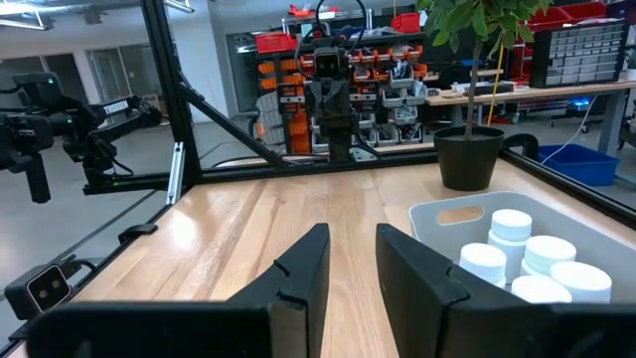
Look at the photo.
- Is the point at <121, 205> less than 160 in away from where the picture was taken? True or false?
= true
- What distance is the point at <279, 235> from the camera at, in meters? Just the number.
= 0.501
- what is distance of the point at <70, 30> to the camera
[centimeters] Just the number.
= 447.7
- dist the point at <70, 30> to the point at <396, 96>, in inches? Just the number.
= 191.0
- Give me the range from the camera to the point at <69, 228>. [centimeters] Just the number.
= 267.5
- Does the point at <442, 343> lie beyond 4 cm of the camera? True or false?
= true
